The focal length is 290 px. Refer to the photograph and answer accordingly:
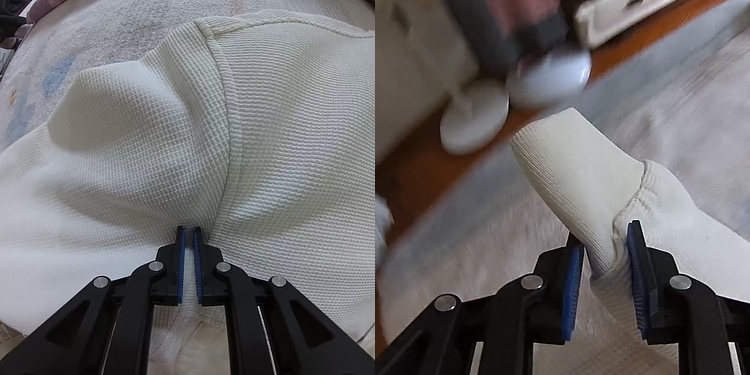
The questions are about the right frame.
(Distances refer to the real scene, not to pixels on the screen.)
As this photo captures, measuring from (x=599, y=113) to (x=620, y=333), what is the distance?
0.32 metres

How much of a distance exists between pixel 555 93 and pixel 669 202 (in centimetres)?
102.3

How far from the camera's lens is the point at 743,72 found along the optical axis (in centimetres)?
37.9

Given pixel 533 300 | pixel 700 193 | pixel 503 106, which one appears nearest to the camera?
pixel 533 300

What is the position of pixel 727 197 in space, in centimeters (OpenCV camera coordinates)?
(21.1, 1.7, 32.2)

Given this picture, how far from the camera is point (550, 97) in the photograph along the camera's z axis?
3.624 feet

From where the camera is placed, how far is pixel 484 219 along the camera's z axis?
42.4 centimetres

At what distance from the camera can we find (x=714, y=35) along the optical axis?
16.79 inches

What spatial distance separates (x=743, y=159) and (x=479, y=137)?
974mm

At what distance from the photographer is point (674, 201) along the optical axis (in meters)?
0.17

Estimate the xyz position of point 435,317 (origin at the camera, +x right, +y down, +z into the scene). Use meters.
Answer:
(-0.036, 0.037, 0.068)

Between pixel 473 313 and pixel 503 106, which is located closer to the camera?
pixel 473 313

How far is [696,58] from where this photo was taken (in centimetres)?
41.8

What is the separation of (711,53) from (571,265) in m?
0.49

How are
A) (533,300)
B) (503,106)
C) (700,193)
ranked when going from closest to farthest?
(533,300), (700,193), (503,106)

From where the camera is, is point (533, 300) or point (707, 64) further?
point (707, 64)

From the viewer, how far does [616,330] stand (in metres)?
0.30

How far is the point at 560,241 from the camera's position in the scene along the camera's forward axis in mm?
368

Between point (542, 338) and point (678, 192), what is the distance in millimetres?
135

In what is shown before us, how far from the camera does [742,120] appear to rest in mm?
352

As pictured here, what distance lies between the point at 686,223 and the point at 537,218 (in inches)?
9.99

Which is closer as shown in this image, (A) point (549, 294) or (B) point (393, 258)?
(A) point (549, 294)

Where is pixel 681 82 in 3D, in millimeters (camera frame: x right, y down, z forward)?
(193, -171, 409)
